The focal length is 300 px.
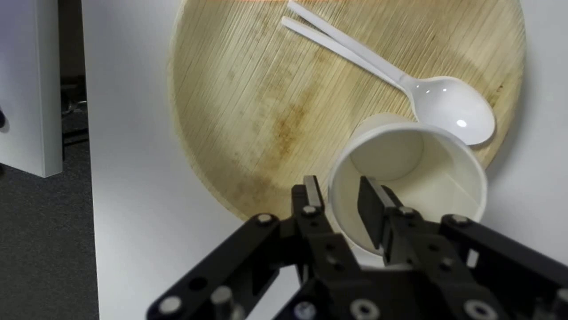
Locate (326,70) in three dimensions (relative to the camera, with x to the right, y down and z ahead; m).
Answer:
(0.037, -0.069, 0.236)

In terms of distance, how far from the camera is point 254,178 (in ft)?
0.915

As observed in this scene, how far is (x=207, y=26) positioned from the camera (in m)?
0.234

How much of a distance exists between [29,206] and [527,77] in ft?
6.645

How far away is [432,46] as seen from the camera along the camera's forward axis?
21.0 centimetres

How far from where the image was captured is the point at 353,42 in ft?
0.719

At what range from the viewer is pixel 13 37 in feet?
1.042

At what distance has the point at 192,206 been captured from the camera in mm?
342

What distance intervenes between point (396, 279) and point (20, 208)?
81.28 inches

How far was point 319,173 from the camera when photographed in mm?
268

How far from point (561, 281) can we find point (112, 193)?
0.400 metres

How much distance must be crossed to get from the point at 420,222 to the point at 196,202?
265mm

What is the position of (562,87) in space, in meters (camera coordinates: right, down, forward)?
(0.206, -0.052, 0.222)

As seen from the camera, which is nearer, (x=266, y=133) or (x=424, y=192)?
(x=424, y=192)

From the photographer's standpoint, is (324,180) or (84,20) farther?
(84,20)

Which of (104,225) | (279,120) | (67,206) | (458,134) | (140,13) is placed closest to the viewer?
(458,134)

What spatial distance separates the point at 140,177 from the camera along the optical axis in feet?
1.148
